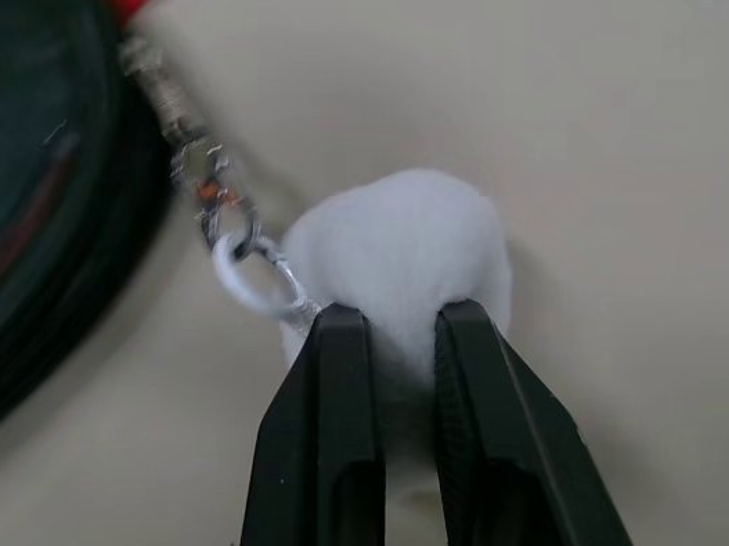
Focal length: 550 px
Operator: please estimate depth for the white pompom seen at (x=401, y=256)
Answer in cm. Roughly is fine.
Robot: I'd say 9 cm.
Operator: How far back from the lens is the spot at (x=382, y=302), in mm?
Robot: I'd say 84 mm.
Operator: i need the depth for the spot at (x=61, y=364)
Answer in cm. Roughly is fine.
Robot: Its depth is about 12 cm.
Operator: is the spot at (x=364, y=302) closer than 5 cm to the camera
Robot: no
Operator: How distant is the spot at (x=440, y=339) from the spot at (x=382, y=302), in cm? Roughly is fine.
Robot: ~1 cm
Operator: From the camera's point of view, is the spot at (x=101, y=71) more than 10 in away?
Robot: no
